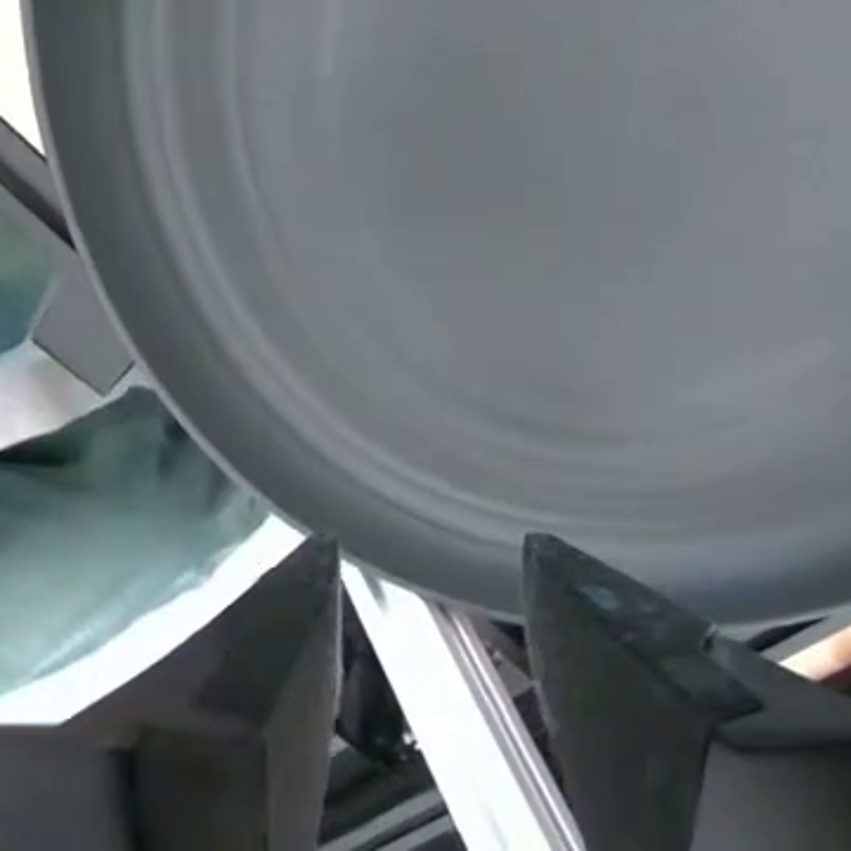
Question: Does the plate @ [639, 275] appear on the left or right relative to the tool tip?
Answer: The plate @ [639, 275] is positioned to the gripper's right.

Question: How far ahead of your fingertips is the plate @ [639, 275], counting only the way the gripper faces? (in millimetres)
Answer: Looking down the gripper's axis, the fingertips are behind the plate @ [639, 275] by 94 mm.

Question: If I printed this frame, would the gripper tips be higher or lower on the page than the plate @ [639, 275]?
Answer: The gripper tips are lower in the frame.

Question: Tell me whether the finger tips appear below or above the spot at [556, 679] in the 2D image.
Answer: The finger tips appear above the spot at [556, 679] in the 2D image.

